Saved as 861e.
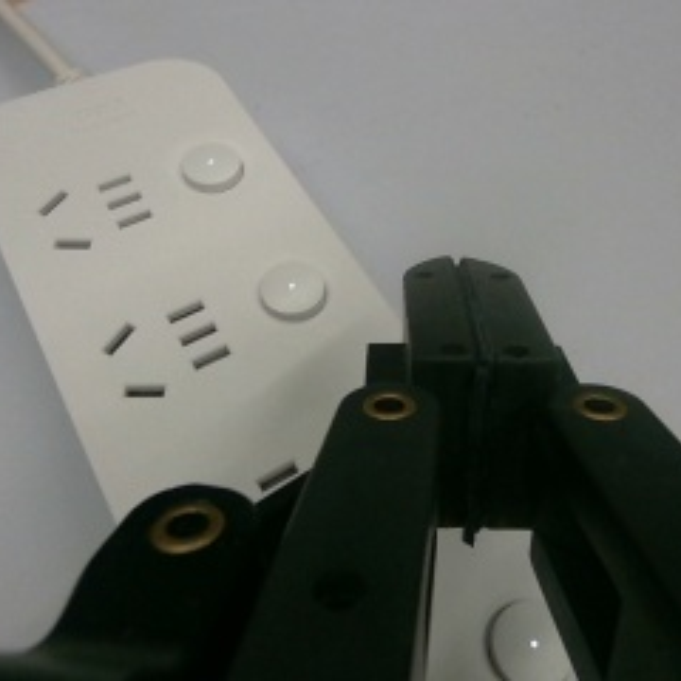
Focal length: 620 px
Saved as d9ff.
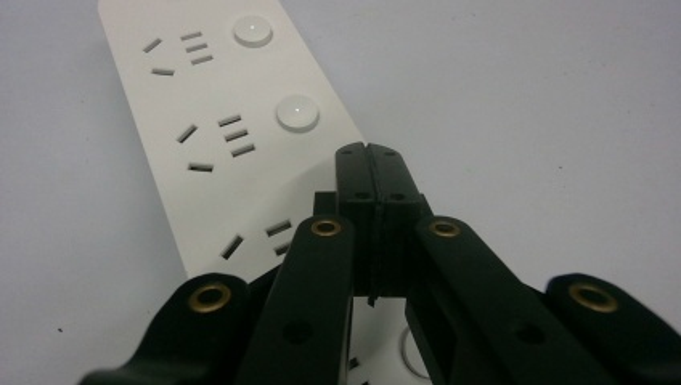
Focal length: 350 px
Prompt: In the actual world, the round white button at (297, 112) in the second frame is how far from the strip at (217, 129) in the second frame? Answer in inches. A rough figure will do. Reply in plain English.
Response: Close to 1 inch.

